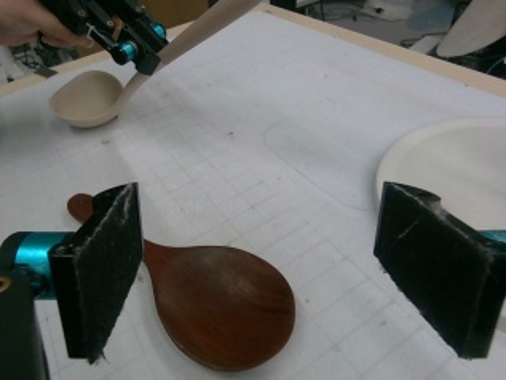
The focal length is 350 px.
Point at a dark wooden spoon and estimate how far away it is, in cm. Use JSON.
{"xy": [222, 291], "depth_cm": 21.9}
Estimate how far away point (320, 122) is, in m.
0.354
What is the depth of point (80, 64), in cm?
58.0
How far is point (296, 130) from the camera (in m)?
0.349
